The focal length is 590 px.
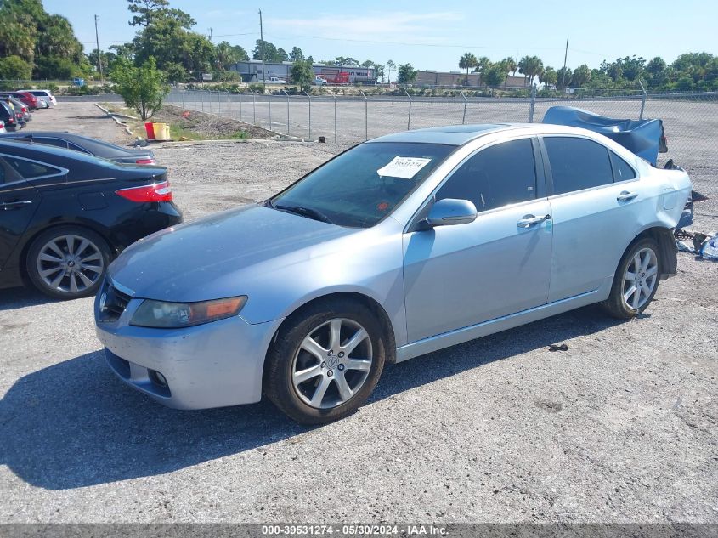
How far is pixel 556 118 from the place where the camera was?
8.80 m

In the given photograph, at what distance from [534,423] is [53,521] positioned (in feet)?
8.47

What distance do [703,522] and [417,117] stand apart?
112ft

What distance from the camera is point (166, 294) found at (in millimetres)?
3211

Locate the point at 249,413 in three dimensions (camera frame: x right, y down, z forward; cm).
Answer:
(-68, 89, 366)

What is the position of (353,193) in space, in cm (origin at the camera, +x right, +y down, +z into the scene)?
(-4, -54, 420)

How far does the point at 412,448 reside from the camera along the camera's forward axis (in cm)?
327

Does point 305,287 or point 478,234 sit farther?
point 478,234

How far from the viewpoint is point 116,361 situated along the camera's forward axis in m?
3.58

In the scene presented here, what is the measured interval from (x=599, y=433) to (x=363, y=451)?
4.54ft

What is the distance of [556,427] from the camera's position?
3477 mm

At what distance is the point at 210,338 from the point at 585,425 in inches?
88.0

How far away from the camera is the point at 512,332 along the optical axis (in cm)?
494

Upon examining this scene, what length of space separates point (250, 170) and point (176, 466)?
39.6 feet

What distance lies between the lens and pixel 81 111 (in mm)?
43031

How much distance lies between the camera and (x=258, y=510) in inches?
109

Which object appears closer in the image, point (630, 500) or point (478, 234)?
point (630, 500)

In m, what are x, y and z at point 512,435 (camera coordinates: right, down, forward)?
(0.88, 0.95, 3.40)

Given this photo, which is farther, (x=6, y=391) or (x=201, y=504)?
(x=6, y=391)

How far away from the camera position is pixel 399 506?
2.79 meters

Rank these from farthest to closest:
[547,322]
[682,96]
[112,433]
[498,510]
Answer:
[682,96]
[547,322]
[112,433]
[498,510]

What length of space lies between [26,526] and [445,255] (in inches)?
104

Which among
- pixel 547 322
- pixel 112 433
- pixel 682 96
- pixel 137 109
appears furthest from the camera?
pixel 137 109
